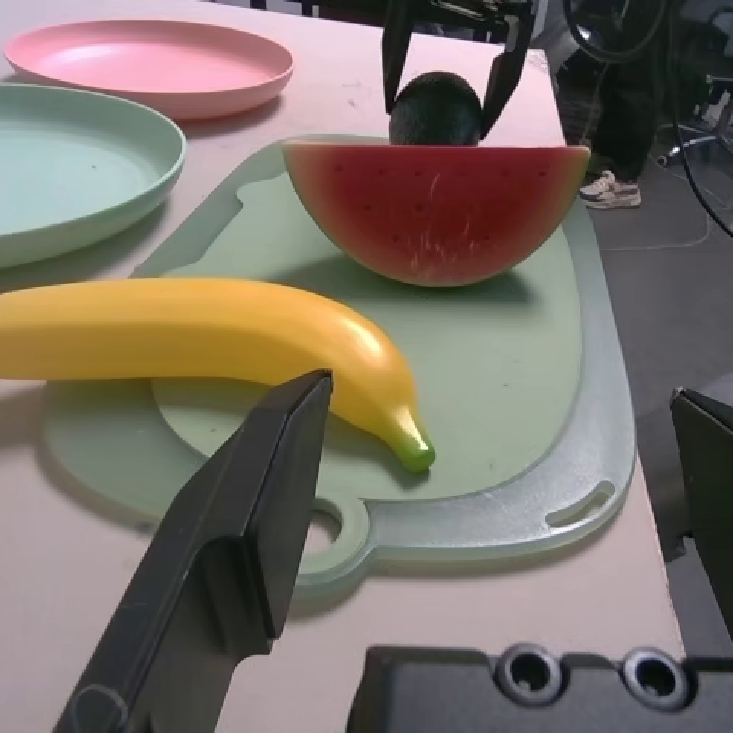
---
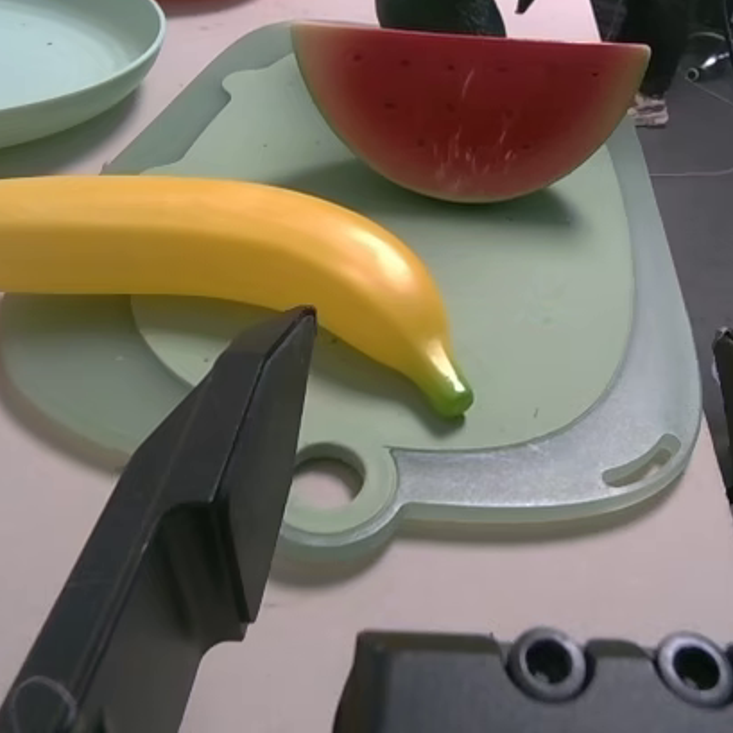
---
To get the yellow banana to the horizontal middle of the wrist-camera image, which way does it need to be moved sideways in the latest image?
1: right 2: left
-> 1
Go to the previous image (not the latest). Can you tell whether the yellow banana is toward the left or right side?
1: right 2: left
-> 2
